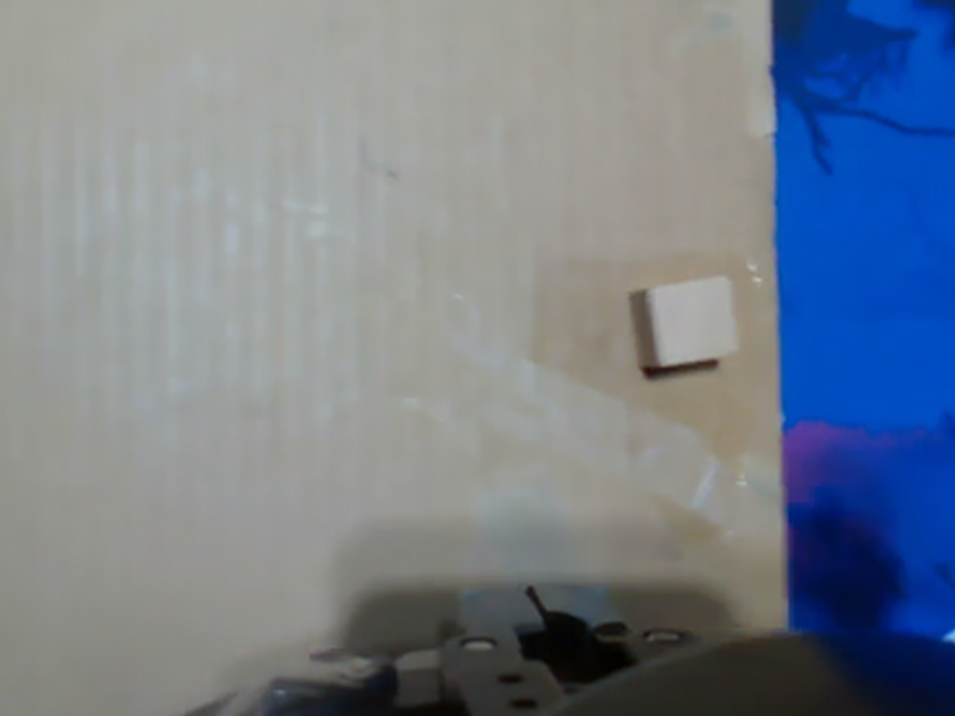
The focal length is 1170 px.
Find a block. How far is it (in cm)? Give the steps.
Position in the image: (683, 311)
Edges: (635, 332), (733, 315)
Apparent size = √((733 - 635)² + (332 - 315)²) = 99 px
Physical size ≈ 2.3 cm
Distance = focal length × physical size / apparent size = 1170 × 2.3 / 99 = 27.2 cm
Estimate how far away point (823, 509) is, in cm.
30.9
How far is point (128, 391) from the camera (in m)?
0.304
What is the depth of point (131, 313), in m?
0.305
